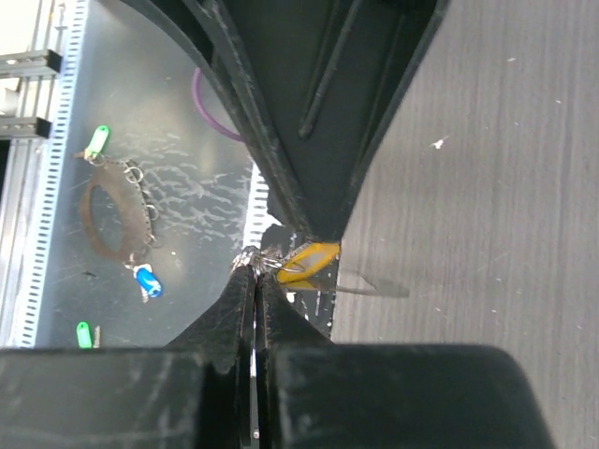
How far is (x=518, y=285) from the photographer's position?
1.484 feet

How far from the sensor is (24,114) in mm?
662

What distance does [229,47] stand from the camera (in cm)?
10.6

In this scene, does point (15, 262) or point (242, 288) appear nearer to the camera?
point (242, 288)

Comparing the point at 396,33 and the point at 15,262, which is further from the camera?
the point at 15,262

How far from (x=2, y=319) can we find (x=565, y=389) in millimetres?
789

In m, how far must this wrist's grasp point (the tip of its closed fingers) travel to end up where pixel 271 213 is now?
0.382

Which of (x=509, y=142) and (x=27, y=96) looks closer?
(x=509, y=142)

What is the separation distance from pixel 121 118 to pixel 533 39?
1.822 feet

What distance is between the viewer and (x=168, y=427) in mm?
31

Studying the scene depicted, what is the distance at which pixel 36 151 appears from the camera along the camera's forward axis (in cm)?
64.6

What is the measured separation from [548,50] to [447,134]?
0.136 metres

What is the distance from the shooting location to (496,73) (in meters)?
0.481

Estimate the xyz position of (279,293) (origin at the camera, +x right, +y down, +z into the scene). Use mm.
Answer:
(-6, 20, 117)

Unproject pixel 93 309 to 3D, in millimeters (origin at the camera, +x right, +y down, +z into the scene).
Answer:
(-311, 128, 582)

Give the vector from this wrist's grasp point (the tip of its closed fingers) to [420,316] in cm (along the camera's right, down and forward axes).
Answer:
(15.3, 8.5, 32.4)

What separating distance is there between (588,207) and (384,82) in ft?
1.383

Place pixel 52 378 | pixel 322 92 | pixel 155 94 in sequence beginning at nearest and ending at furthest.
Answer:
pixel 52 378 < pixel 322 92 < pixel 155 94

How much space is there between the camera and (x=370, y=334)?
484mm

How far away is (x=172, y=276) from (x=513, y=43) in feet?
1.671

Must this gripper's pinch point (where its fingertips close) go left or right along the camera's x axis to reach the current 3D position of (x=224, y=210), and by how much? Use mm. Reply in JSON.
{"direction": "left", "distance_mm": 87}

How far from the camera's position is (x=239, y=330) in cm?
8.7

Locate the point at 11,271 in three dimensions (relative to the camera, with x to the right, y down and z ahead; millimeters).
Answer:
(-482, 79, 633)

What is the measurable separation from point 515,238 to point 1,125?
784 millimetres

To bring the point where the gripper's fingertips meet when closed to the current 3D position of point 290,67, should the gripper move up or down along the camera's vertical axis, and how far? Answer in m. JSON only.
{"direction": "up", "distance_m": 0.064}

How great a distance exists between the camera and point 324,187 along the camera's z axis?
12.8cm

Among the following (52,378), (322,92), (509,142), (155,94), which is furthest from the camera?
(155,94)
